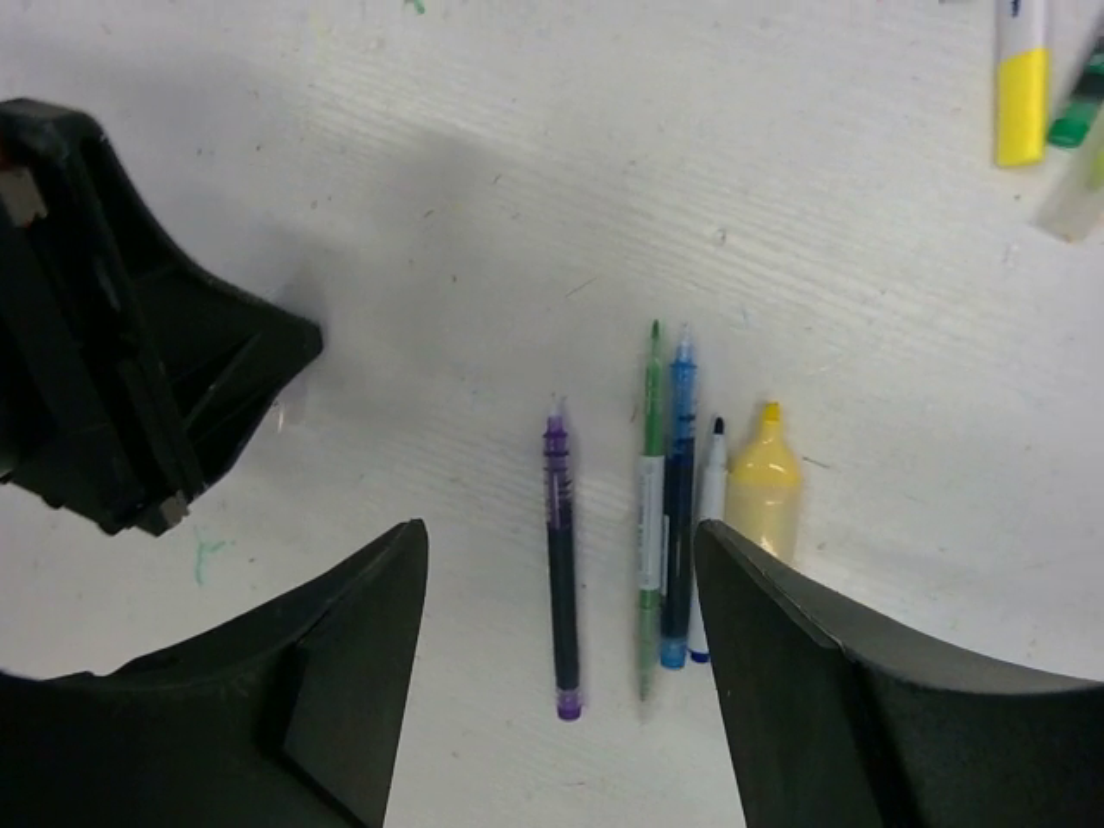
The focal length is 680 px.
Operator: Could you tell me how long the yellow cap @ [1025, 73] is in the real world? A rough figure will do. Answer in a sentence.
Robot: I make the yellow cap @ [1025, 73] about 0.03 m.
Operator: At what distance from the camera does the pen @ [558, 457] appear? A rough figure will do. Tell me briefly.
Robot: Depth: 0.24 m.
Operator: What's the distance from my viewpoint to the smooth white marker @ [715, 478]? A rough figure will do. Tell me briefly.
Robot: Roughly 0.23 m from the viewpoint.
